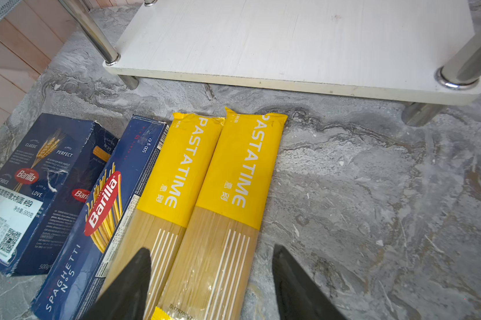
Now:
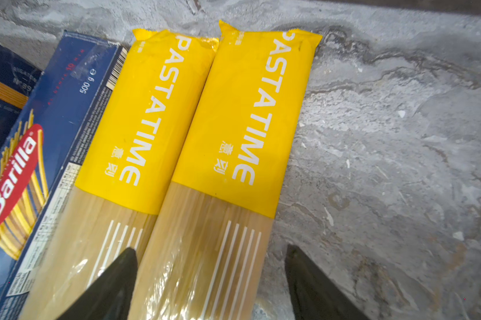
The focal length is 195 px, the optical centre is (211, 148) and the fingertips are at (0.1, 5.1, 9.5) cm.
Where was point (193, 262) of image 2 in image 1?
[208, 256]
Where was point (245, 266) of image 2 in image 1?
[239, 259]
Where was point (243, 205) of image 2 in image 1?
[238, 220]
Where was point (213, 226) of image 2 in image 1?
[220, 232]
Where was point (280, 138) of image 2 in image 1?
[261, 179]
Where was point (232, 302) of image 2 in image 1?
[230, 285]
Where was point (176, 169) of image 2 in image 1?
[198, 198]
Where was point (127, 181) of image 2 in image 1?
[169, 205]
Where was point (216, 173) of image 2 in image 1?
[222, 200]
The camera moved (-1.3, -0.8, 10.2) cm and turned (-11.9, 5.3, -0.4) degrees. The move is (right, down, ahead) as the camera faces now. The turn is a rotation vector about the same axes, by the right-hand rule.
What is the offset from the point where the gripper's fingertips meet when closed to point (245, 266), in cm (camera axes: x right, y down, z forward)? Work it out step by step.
Match in image 1: (239, 259)
Lens distortion: small
Corrected for the turn = (239, 259) rotated by (11.9, -5.3, 0.4) degrees = (219, 210)
Parallax in y = 210 - 266 = -56 px
Pixels from centre = 210 - 148 = 62 px
Depth = (focal length * move down - pixels from centre * move ahead) / parallax = (195 * (-0.8) - 62 * 10.2) / (-56) = (-156 - 632.4) / (-56) = -788.4 / (-56) = 14.1 cm
Right of the camera: about 2.5 cm
Down from the camera: about 8.0 cm
Offset = (right, down, depth) - fingertips = (2.5, 8.0, 14.1) - (0.1, 5.1, 9.5) = (2.4, 2.9, 4.6) cm
If I closed now, would that point be between the fingertips? no
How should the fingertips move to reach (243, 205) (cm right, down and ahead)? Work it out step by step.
Match in image 1: (238, 220)
Lens distortion: small, but non-square pixels can throw off triangulation
Estimated depth: about 13.7 cm
Right of the camera: about 2.2 cm
Down from the camera: about 3.8 cm
Offset = (right, down, depth) - fingertips = (2.2, 3.8, 13.7) - (0.1, 5.1, 9.5) = (2.1, -1.3, 4.2) cm
If I closed now, would that point be between the fingertips? no
